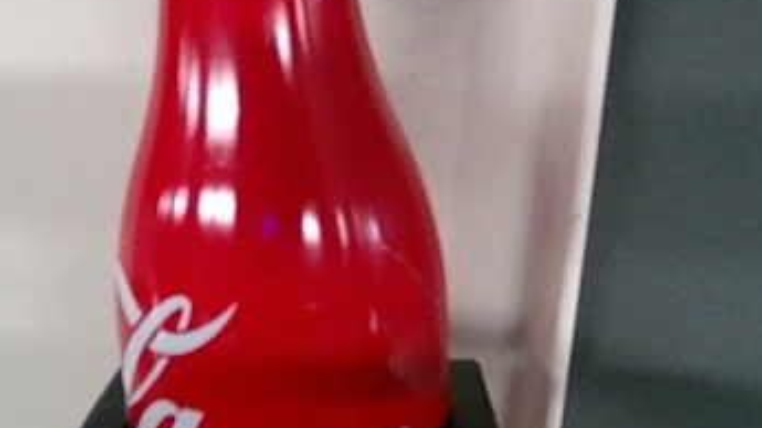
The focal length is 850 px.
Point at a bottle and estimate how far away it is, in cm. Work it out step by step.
Location: (281, 290)
Opposite edges: (129, 194), (420, 181)
Span in pixels = √((420 − 129)² + (194 − 181)²) = 291 px
True span ≈ 4.0 cm
Distance from the camera = focal length × true span / span in pixels = 850 × 4.0 / 291 = 11.7 cm
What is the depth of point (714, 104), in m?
0.165
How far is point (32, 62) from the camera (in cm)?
18.4
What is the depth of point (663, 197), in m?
0.168
